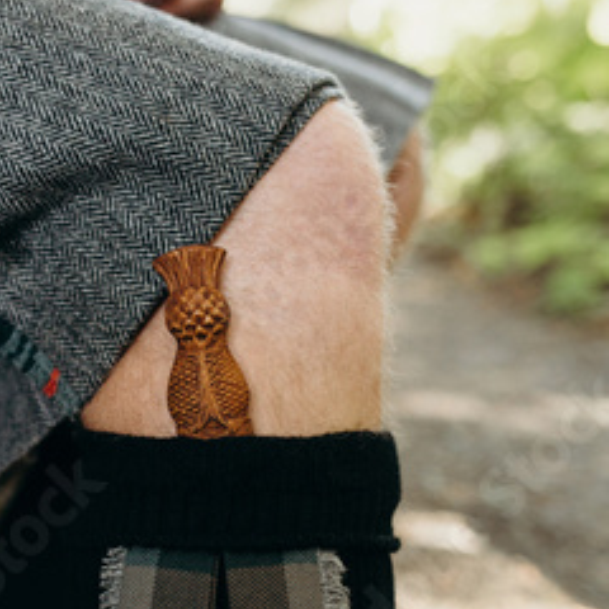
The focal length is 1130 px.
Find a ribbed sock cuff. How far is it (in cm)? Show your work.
Position in the image: (237, 493)
Edge pixels: (85, 493), (399, 491)
Size in the image = √((399 − 85)² + (493 − 491)²) = 314 px
Real size ≈ 10.8 cm
Distance = focal length × real size ÷ size in the image = 1130 × 10.8 ÷ 314 = 38.9 cm
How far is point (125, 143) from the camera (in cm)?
40.6
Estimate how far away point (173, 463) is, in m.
0.391
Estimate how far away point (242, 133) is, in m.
0.407
